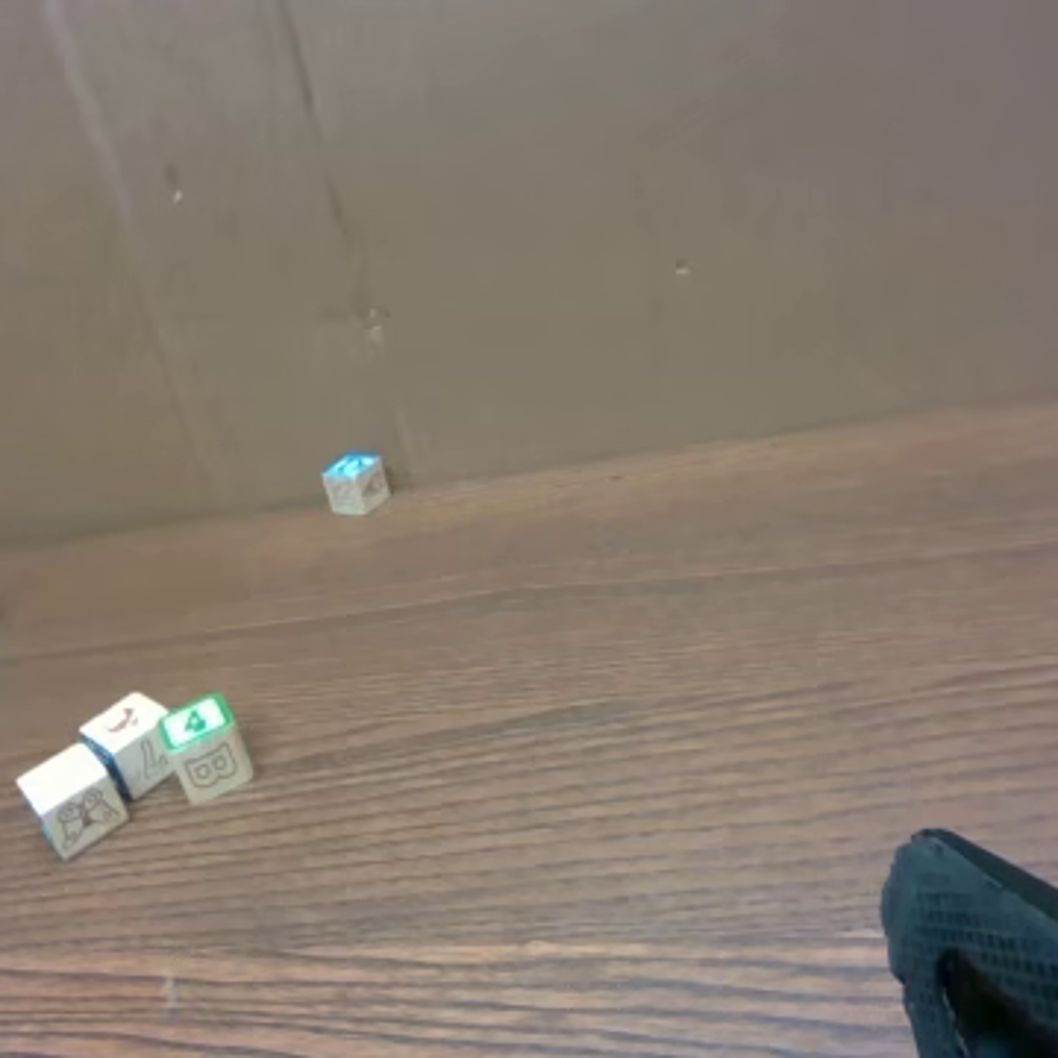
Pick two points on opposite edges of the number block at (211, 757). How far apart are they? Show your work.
Actual size ≈ 4.0 cm
Edge pixels: (188, 705), (226, 791)
Size in the image = √((226 - 188)² + (791 - 705)²) = 94 px
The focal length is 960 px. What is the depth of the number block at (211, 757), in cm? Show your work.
Distance = focal length · actual size / size in the image = 960 · 4.0 / 94 = 40.9 cm
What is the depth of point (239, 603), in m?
0.56
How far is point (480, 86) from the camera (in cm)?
53.3
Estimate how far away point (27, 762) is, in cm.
46.3
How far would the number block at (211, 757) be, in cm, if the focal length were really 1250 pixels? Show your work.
Distance = focal length · actual size / size in the image = 1250 · 4.0 / 94 = 53.2 cm
